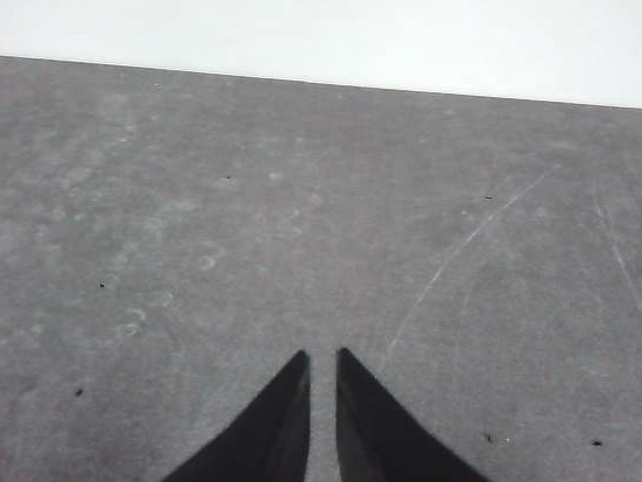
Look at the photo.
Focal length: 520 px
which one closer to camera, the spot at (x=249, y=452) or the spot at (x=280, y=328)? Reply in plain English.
Between the spot at (x=249, y=452) and the spot at (x=280, y=328), the one more in the foreground is the spot at (x=249, y=452).

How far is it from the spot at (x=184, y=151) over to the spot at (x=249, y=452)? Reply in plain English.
The spot at (x=184, y=151) and the spot at (x=249, y=452) sit about 446mm from each other.

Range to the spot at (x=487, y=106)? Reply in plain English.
By my estimate, the spot at (x=487, y=106) is 674mm from the camera.

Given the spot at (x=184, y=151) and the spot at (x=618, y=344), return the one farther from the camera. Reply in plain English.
From the camera's viewpoint, the farther of the spot at (x=184, y=151) and the spot at (x=618, y=344) is the spot at (x=184, y=151).

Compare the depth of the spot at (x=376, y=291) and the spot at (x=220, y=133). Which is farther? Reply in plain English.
Measured from the camera, the farther of the spot at (x=376, y=291) and the spot at (x=220, y=133) is the spot at (x=220, y=133).

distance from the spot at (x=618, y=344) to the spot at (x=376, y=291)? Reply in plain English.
In the real scene, the spot at (x=618, y=344) and the spot at (x=376, y=291) are separated by 146mm, point to point.

